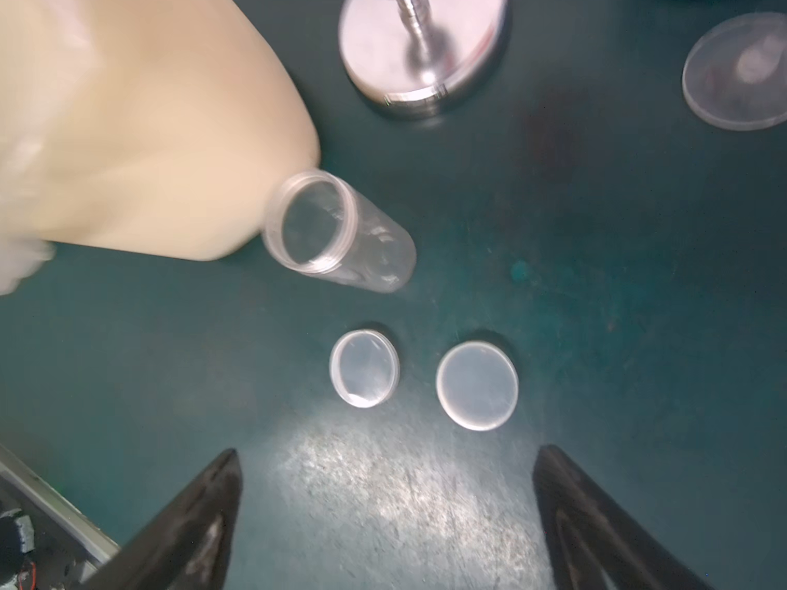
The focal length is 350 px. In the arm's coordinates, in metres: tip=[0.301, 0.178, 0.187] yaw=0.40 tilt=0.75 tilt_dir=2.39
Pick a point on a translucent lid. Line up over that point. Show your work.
Translucent lid: at (478, 377)
Where the gripper would land: (470, 397)
Gap right in the picture ≈ 0.005 m
Gap up in the picture ≈ 0.013 m
Picture right, in the arm's axes = (cos(yaw), sin(yaw)) = (cos(0.40), sin(0.40)) = (0.921, 0.389)
Picture up, in the arm's axes = (-sin(yaw), cos(yaw)) = (-0.389, 0.921)
Move = gap right × picture right + gap up × picture up = 0.005 × (0.921, 0.389) + 0.013 × (-0.389, 0.921) = (0.000, 0.014) m
New position = tip + move = (0.301, 0.178) + (0.000, 0.014) = (0.301, 0.192) m
Distance to move = √(0.000² + 0.014²) = 0.014 m
Lined up before the move (within 0.02 m)? 0.014 < 0.02, so yes
